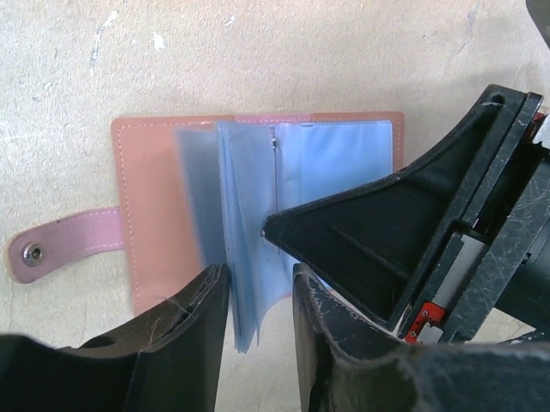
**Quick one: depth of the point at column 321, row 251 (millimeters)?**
172 millimeters.

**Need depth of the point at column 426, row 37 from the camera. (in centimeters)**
21.9 centimeters.

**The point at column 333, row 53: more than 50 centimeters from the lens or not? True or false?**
False.

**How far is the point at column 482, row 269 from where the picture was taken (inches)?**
4.8 inches.

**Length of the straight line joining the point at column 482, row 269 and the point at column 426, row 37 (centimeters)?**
15.7 centimeters.

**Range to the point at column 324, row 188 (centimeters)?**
20.3 centimeters.

